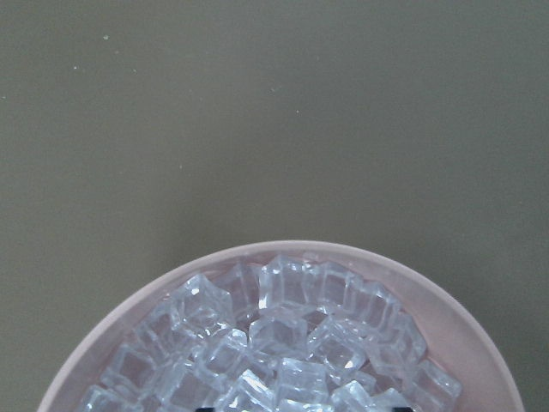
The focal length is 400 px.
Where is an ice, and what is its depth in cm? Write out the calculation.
Pixel: (300, 379)
Edges: (276, 380), (325, 381)
Span in pixels = √((325 − 276)² + (381 − 380)²) = 49 px
Real span ≈ 2.2 cm
Depth = focal length × real span / span in pixels = 400 × 2.2 / 49 = 18.0 cm
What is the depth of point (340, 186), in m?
0.251
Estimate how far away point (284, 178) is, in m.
0.247
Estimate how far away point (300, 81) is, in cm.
24.8
